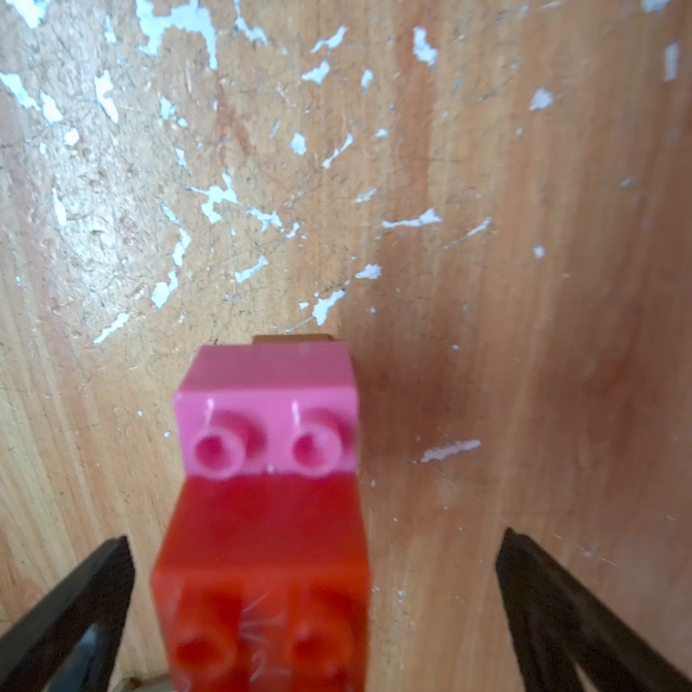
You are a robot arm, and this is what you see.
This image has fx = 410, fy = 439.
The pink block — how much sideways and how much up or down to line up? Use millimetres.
left 9, then up 45
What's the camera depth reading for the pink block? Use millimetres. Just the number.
71
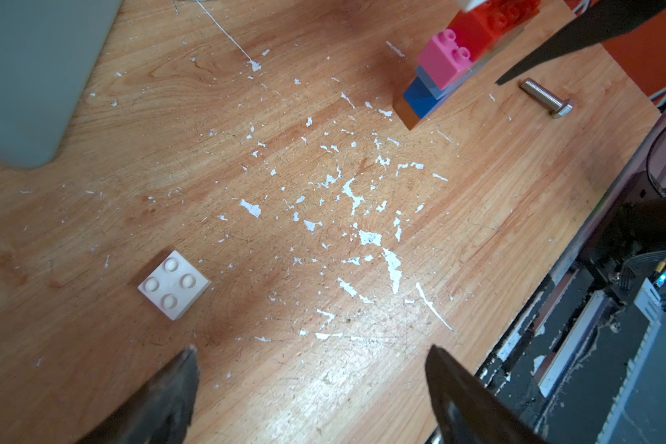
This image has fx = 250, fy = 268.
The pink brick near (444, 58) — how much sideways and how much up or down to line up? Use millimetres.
right 99, then up 101
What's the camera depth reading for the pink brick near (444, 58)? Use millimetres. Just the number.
185
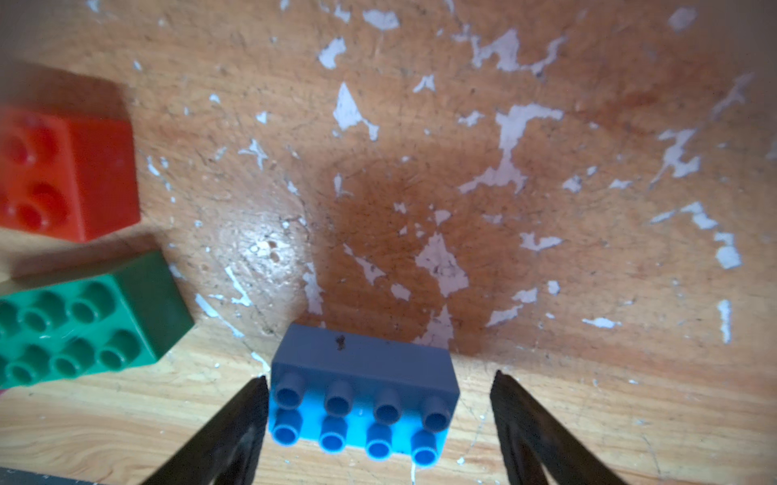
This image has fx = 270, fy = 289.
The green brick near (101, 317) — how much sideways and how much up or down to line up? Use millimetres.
left 87, then up 29
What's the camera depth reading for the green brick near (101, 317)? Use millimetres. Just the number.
84
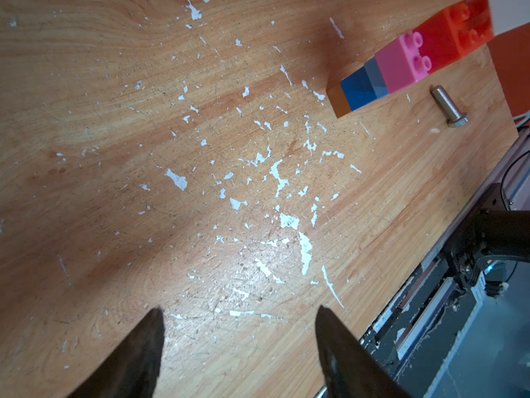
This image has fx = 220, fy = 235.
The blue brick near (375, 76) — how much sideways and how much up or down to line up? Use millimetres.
right 115, then up 85
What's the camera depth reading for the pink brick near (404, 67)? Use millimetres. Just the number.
157
